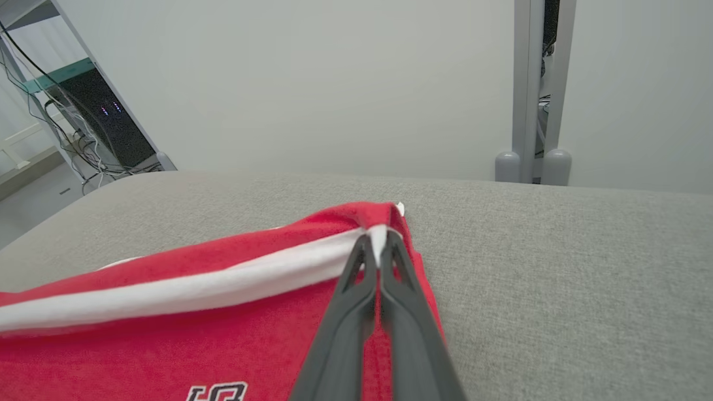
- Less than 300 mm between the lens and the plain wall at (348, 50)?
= no
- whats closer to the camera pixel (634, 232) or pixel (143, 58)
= pixel (634, 232)
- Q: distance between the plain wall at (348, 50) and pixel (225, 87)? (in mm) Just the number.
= 325
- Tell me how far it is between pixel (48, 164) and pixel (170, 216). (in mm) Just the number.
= 2025
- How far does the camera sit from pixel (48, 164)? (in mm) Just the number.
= 1760
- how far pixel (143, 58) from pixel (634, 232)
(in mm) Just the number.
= 955
